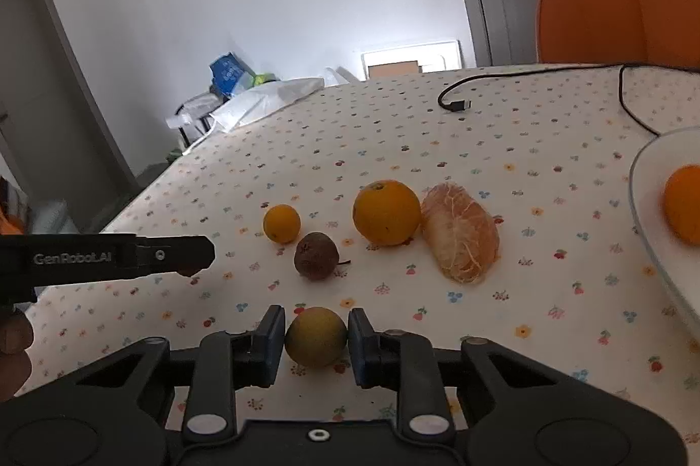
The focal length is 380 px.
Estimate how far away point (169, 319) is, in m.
0.22
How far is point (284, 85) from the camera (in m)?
0.50
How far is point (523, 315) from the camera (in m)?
0.15
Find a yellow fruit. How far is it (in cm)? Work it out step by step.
Position in the image: (385, 209)
Edges: (353, 212), (420, 212)
Span in pixels = 420 - 353 = 67 px
Actual span ≈ 3.8 cm
Depth = focal length × actual span / span in pixels = 380 × 3.8 / 67 = 21.6 cm
